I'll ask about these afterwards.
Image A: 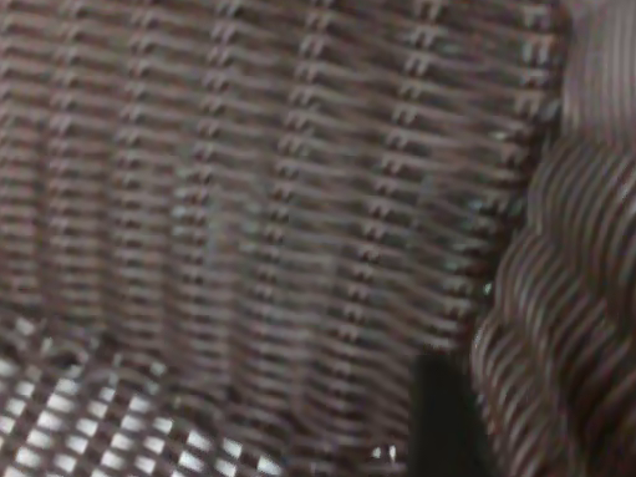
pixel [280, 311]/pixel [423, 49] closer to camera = pixel [423, 49]
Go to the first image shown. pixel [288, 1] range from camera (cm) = 18.4
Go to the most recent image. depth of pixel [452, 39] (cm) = 17.4
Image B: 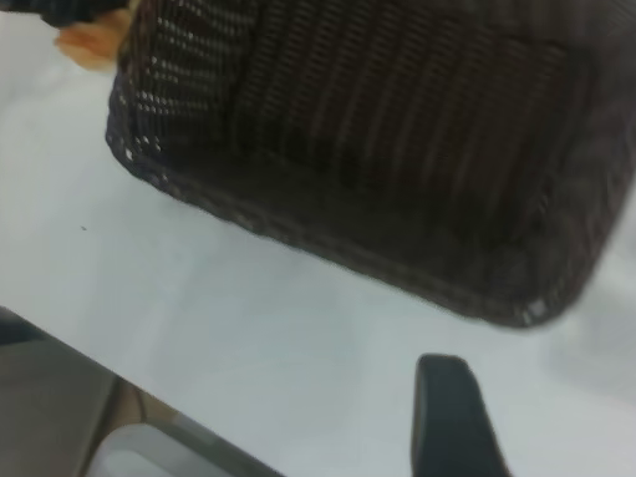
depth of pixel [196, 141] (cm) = 52.5
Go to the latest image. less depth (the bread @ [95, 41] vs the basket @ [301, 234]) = basket
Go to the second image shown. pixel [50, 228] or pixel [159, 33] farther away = pixel [50, 228]
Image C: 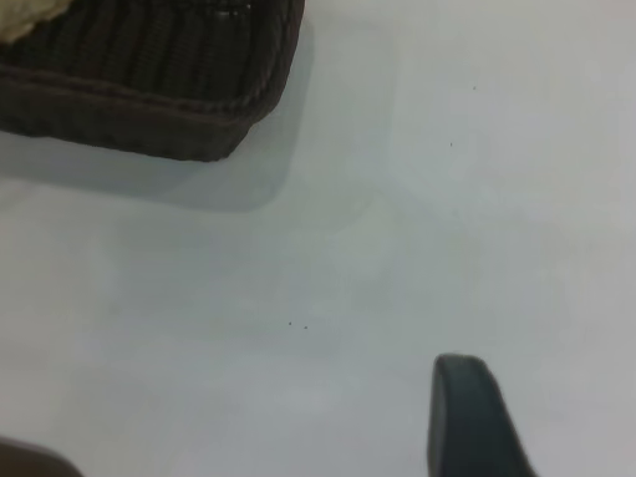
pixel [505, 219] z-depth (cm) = 51.0
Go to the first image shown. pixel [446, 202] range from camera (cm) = 18.8
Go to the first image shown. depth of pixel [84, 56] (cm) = 20.7
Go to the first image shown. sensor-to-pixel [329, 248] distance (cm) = 20.2
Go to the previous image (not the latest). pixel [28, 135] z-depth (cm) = 60.7
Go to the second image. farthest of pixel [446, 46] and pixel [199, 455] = pixel [199, 455]
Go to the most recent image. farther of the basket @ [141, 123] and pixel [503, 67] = pixel [503, 67]
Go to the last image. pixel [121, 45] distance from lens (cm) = 55.2
